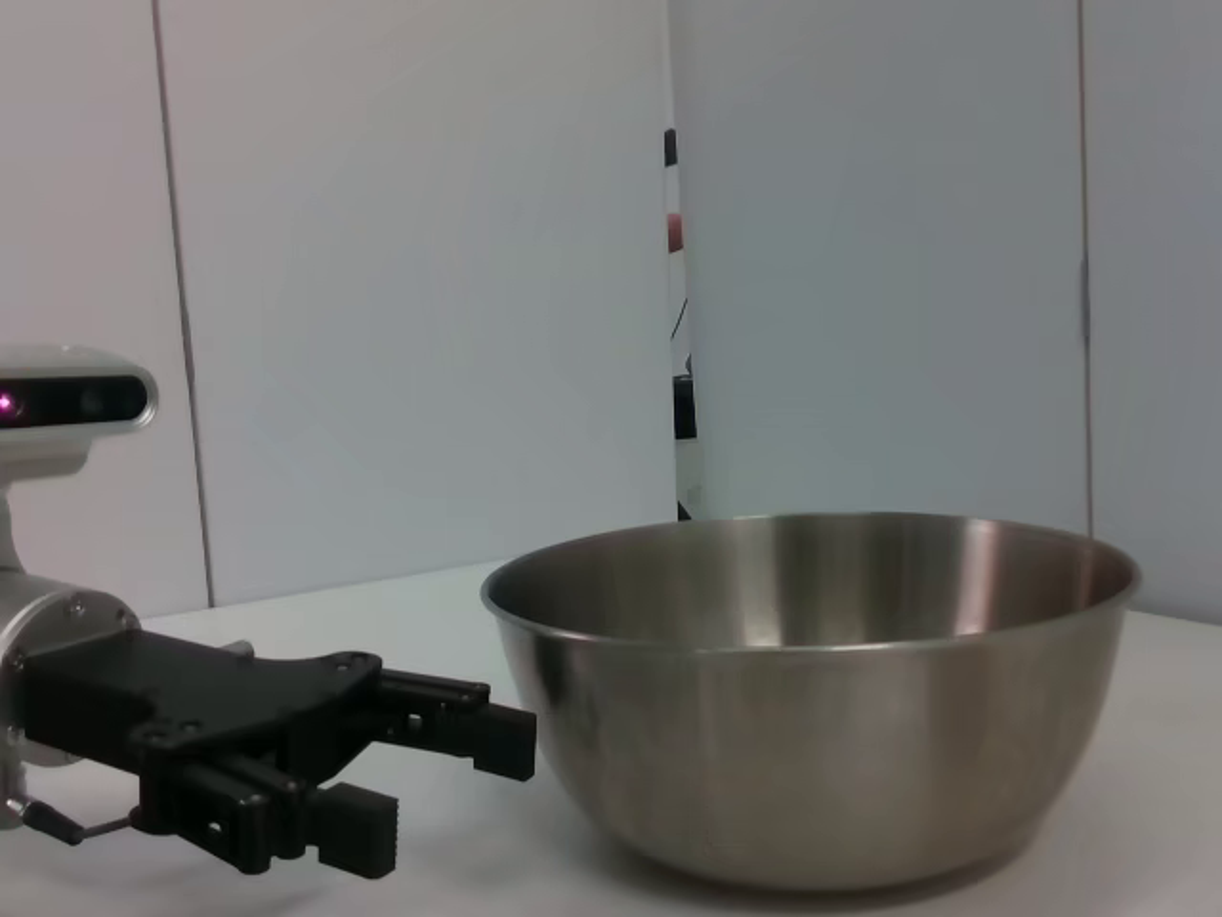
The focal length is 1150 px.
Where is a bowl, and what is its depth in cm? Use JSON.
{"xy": [787, 702], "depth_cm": 31.9}
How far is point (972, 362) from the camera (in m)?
0.76
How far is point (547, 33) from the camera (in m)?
0.92
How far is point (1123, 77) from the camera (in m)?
0.64
